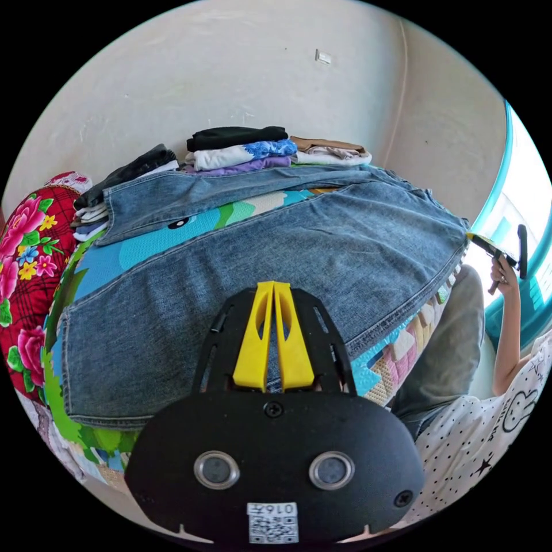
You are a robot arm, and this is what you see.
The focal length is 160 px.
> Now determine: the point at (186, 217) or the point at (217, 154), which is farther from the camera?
The point at (217, 154).
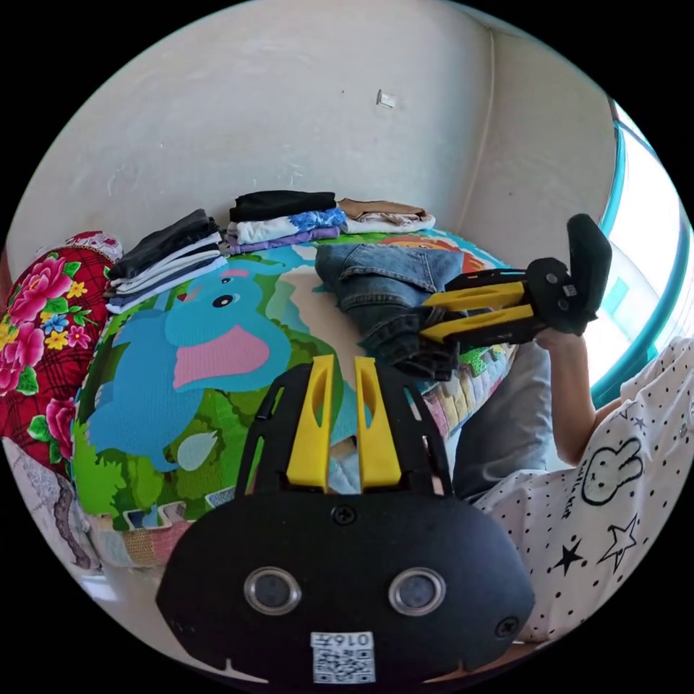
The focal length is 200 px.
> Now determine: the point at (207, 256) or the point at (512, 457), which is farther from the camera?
The point at (207, 256).
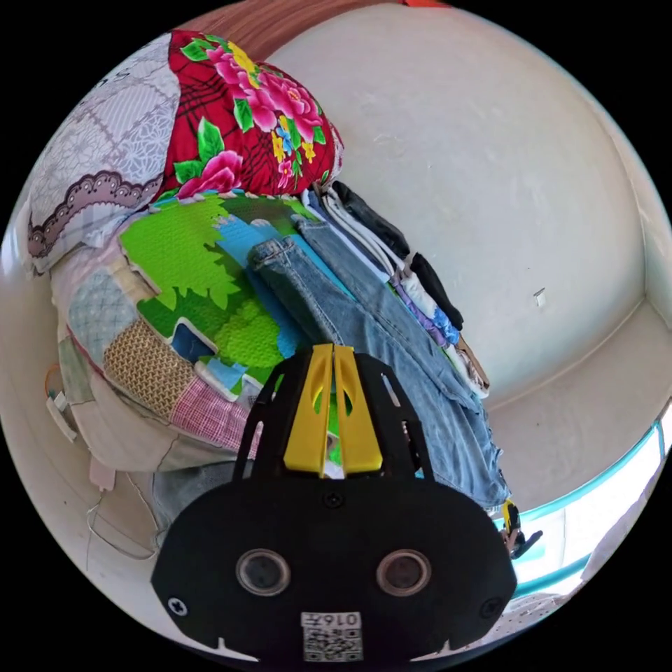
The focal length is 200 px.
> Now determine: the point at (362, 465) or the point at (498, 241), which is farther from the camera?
The point at (498, 241).
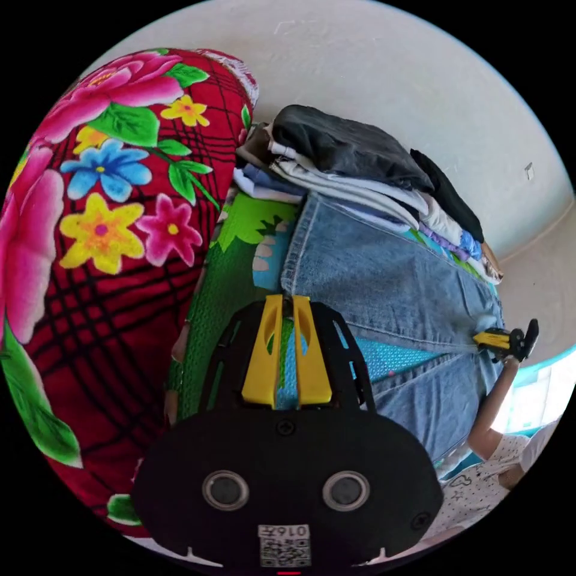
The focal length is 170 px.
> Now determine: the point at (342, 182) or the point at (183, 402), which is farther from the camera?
The point at (342, 182).
